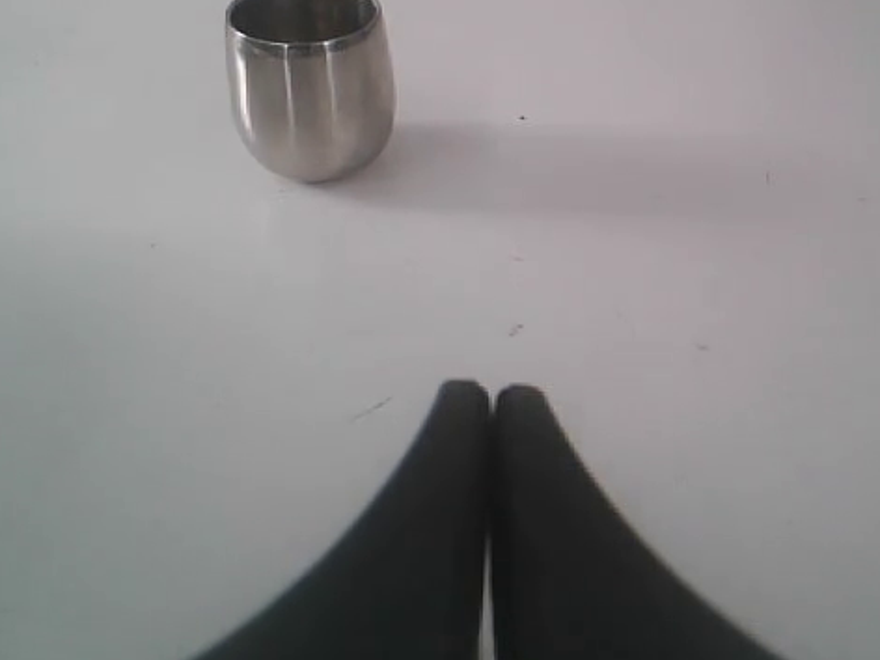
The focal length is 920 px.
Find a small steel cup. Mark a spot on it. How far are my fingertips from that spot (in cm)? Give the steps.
Where the fingertips would meet: pixel (488, 452), depth ≈ 12.0 cm
Small steel cup: pixel (289, 112), depth ≈ 40.1 cm
Ahead = object depth - fingertip depth = 40.1 - 12.0 = 28.1 cm
Right of the fingertips ≈ -8.8 cm
Down from the fingertips ≈ -7.4 cm
Distance = √(ahead² + right² + down²) = √(28.1² + (-8.8)² + (-7.4)²) = 30.4 cm
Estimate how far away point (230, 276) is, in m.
0.384
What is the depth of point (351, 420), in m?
0.322
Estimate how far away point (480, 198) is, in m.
0.428
